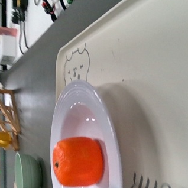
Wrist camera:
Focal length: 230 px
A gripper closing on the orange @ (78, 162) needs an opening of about 0.063 m.
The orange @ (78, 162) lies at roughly 0.272 m from the camera.
